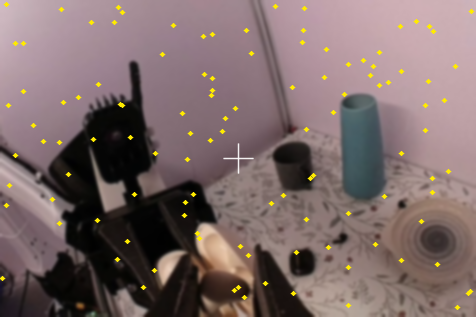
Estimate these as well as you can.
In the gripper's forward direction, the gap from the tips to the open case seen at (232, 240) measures 1.8 cm.
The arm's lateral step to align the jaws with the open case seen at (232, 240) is 0.4 cm to the right.
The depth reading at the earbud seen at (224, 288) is 8.1 cm.
